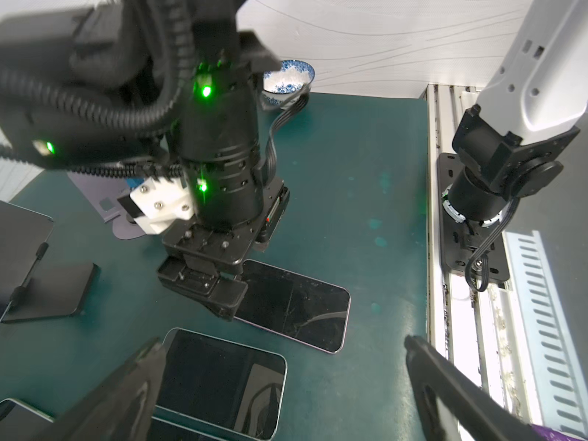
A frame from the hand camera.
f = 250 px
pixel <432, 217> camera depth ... 35.9 cm
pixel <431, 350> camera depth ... 8.6 cm
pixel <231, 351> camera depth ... 27.9 cm
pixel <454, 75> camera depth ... 50.9 cm
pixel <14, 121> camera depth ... 10.1 cm
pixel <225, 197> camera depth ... 15.8 cm
